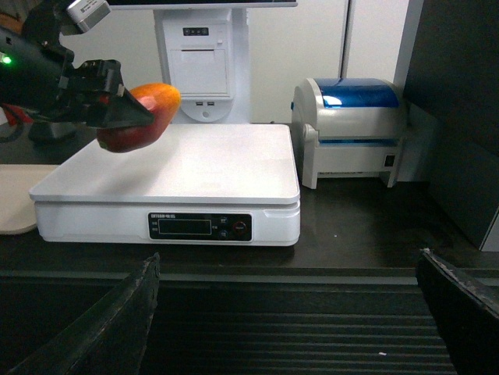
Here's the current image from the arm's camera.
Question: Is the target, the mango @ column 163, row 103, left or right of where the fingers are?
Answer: Left.

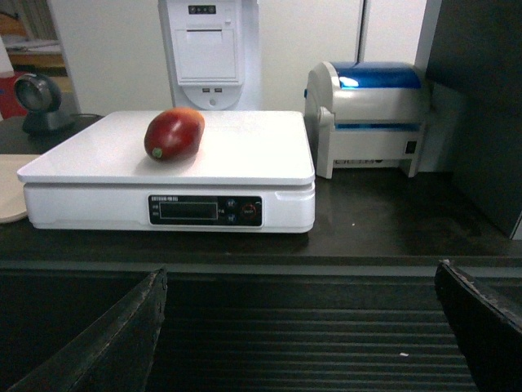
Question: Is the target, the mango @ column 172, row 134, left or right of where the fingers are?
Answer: Left.

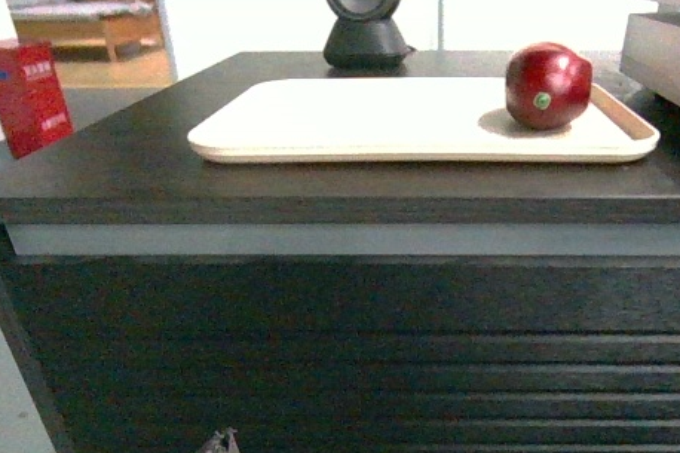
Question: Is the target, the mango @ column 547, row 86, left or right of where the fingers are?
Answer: Right.

